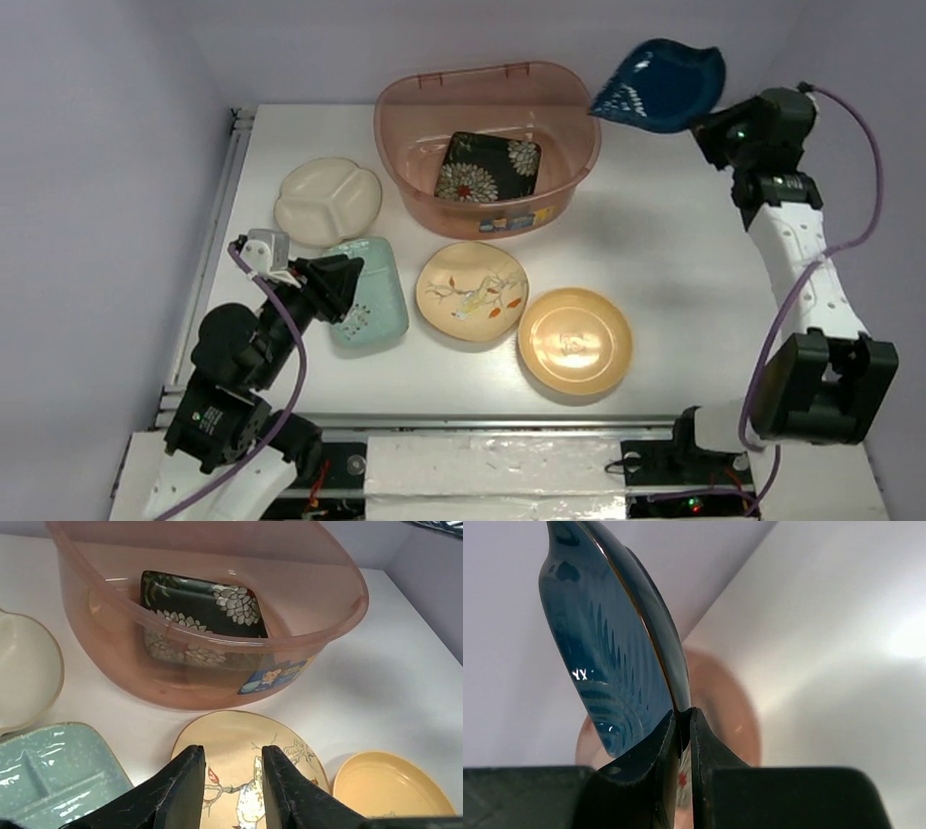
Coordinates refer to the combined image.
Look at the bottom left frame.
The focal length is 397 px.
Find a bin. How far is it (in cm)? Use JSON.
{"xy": [138, 668], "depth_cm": 44.5}
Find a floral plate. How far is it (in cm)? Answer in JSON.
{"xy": [244, 795], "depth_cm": 46.1}
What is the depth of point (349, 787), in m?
0.524
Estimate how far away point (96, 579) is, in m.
0.369
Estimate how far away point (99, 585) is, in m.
0.368
